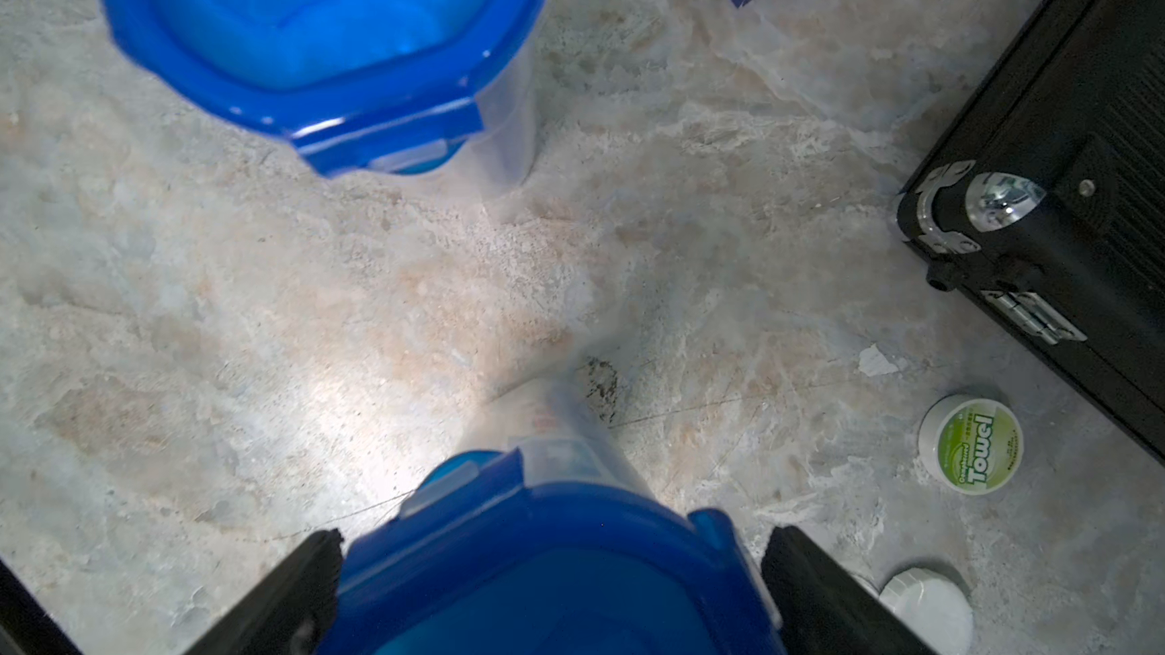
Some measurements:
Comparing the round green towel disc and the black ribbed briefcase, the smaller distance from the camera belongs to the black ribbed briefcase.
